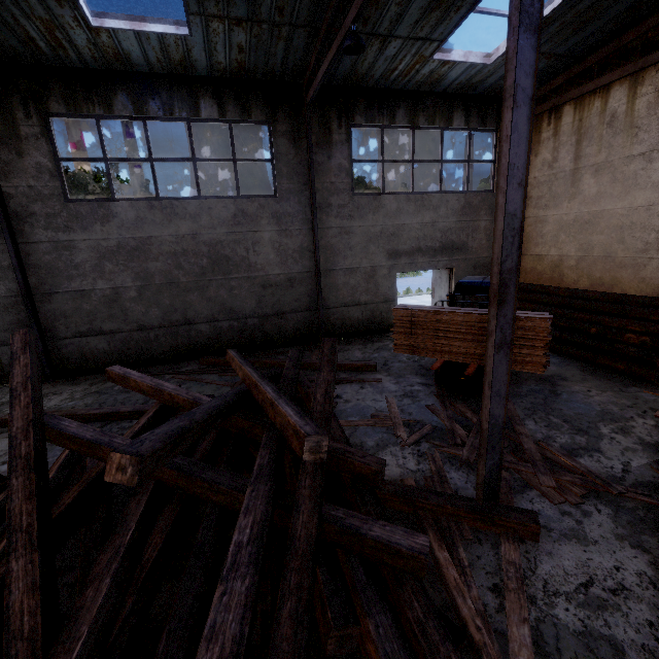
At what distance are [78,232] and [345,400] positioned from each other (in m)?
8.40

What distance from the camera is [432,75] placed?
978 centimetres

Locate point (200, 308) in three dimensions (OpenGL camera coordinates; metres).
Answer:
(-4.00, 0.65, -10.20)

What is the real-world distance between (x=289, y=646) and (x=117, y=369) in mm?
5518

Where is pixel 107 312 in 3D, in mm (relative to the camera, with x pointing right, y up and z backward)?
(-6408, 491, -9516)

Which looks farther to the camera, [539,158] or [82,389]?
[539,158]

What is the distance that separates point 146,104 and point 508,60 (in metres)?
9.29

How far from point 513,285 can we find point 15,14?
34.0ft

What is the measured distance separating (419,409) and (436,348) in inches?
52.6

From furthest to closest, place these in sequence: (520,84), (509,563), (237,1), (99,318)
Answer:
(99,318) → (237,1) → (509,563) → (520,84)

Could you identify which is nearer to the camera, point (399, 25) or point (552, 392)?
point (552, 392)

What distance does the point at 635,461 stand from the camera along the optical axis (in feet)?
16.1

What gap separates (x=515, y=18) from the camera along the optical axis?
277 cm

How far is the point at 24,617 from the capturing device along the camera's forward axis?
250cm

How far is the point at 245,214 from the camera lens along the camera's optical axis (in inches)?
391

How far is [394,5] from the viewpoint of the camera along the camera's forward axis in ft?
23.2

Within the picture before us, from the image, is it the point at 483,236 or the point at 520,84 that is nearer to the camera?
the point at 520,84

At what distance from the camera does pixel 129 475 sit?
2.46m

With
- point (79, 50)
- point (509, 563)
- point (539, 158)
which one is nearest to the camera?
point (509, 563)

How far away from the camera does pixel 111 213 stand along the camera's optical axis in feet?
29.5

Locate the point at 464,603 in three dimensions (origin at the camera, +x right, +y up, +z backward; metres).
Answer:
(1.27, -2.57, -3.09)

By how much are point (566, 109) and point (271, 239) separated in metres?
10.2

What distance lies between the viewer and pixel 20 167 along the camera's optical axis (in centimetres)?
823
